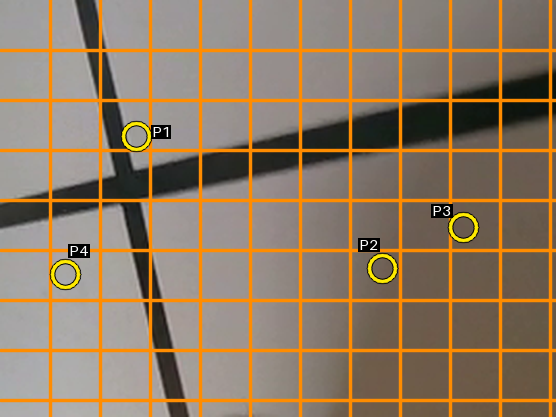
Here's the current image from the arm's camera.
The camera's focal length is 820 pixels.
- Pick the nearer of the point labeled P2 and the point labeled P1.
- The point labeled P2 sits closer.
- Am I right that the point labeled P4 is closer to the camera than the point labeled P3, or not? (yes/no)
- No.
